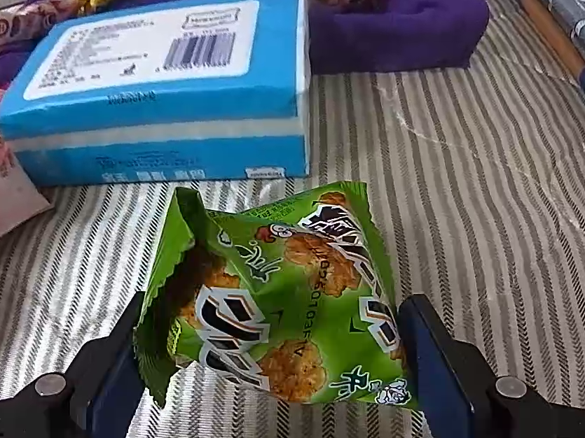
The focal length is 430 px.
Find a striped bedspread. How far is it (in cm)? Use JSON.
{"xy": [511, 210], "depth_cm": 18.2}
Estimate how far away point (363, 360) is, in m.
0.089
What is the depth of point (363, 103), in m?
0.237
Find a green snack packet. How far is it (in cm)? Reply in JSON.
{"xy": [278, 295], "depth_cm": 9.3}
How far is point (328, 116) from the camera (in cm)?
23.3
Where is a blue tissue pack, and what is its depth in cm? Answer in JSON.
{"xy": [181, 90], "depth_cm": 16.7}
